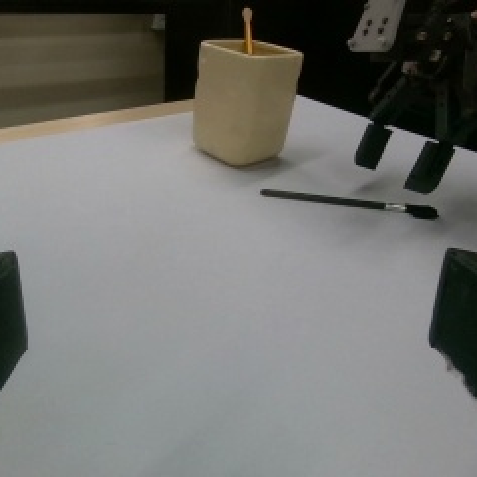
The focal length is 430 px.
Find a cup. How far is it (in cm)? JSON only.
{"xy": [245, 94], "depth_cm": 39.6}
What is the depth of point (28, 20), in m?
1.39
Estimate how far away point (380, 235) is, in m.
0.35
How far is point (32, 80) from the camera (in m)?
1.49
